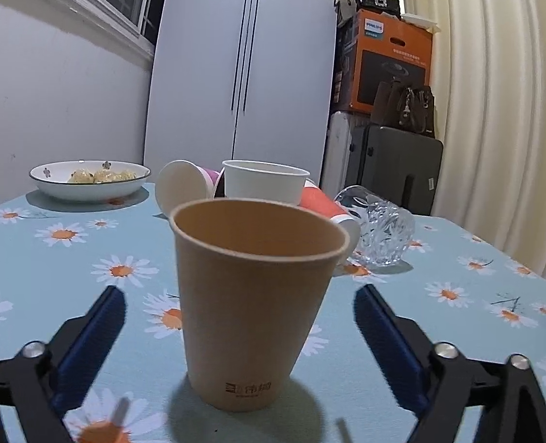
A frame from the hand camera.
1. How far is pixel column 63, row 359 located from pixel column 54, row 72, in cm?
96.4 cm
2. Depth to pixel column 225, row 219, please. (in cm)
14.1 cm
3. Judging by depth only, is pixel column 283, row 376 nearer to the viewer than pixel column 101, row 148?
yes
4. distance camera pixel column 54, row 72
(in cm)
63.9 cm
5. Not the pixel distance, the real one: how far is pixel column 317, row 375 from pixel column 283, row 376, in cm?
4.1 cm
